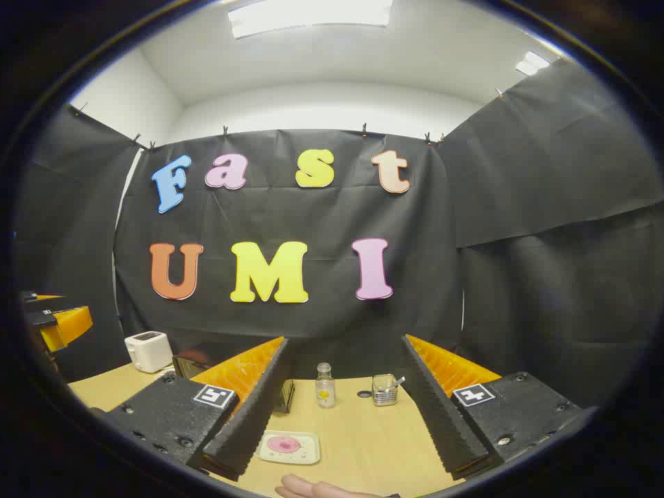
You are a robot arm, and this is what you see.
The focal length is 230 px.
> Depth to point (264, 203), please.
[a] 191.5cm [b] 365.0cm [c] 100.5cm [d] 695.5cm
c
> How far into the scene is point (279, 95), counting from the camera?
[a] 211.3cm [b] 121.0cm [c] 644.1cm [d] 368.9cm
b
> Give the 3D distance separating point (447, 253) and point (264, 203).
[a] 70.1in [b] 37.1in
b
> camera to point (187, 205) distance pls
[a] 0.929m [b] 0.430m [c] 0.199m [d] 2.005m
a
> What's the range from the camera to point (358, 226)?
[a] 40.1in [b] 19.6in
a
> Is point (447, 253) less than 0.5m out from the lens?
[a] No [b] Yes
a
